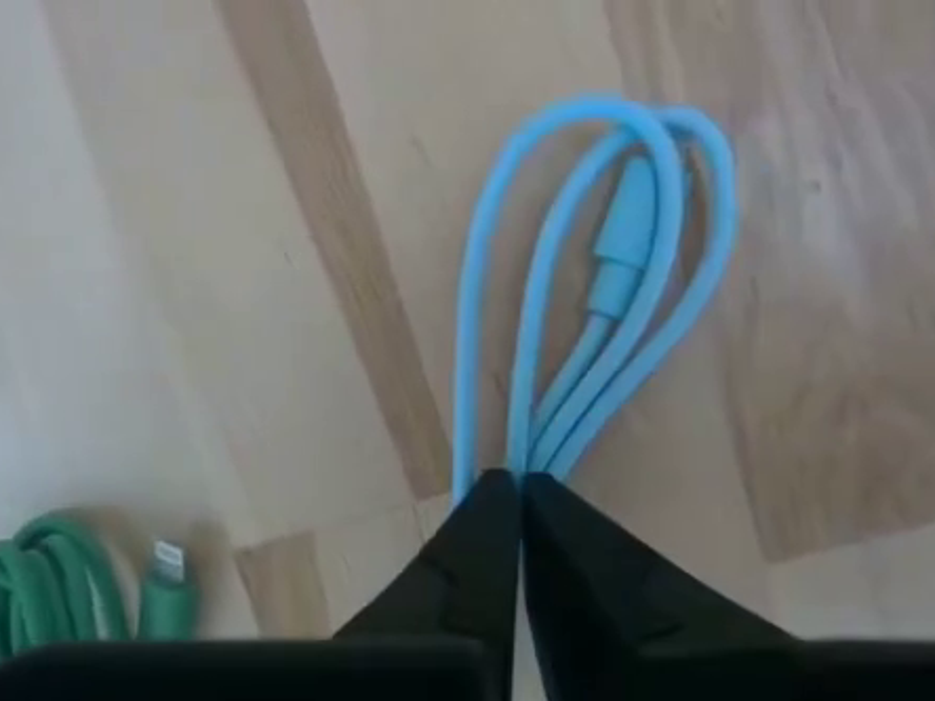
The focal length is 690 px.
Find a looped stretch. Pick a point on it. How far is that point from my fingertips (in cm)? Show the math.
Where the fingertips would meet: at (518, 499), depth ≈ 10.9 cm
Looped stretch: at (609, 365), depth ≈ 9.7 cm
Ahead = object depth - fingertip depth = 9.7 - 10.9 = -1.2 cm
Right of the fingertips ≈ 1.2 cm
Down from the fingertips ≈ -2.1 cm
Straight-line distance = sqrt(ahead^2 + right^2 + down^2) = sqrt((-1.2)^2 + 1.2^2 + (-2.1)^2) = 2.7 cm
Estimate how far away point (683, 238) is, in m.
0.095
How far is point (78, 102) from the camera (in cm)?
10.9
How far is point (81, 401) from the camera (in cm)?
11.8
